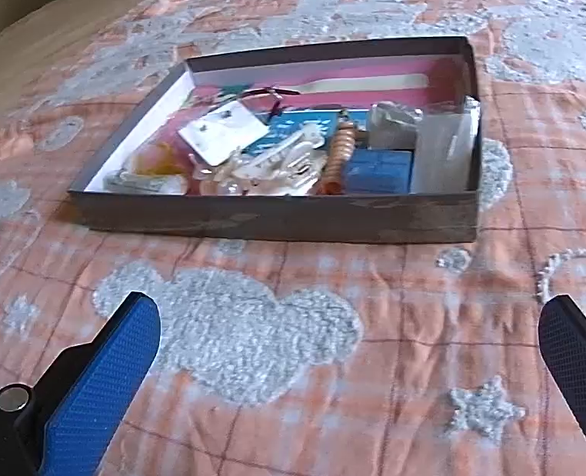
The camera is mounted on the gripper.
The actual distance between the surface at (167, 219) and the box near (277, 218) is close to 8 centimeters.
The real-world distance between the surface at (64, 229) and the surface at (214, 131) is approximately 16 centimeters.
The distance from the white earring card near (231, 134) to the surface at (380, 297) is 16 centimeters.
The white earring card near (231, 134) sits 34 centimeters from the camera.
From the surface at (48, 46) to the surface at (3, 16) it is 179 centimeters.
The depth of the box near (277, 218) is 29 centimeters.
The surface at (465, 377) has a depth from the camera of 21 centimeters.
